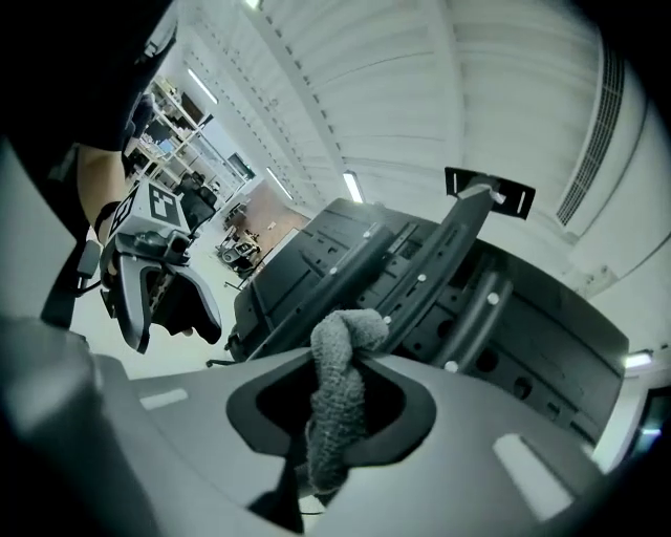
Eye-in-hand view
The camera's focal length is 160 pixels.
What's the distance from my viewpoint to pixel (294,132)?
2401 mm
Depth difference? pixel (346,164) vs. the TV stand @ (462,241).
2040 mm
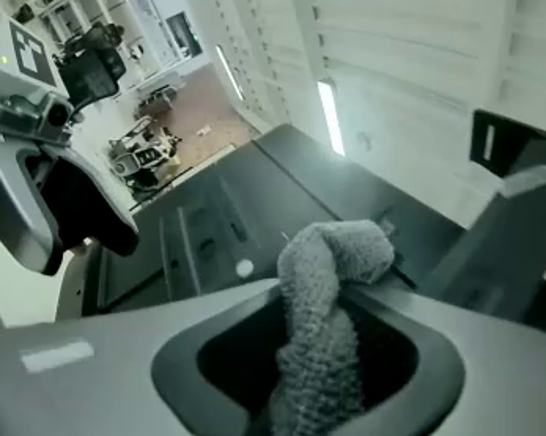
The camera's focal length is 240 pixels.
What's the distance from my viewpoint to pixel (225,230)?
442 mm
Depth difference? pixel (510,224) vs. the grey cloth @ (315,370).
69 mm
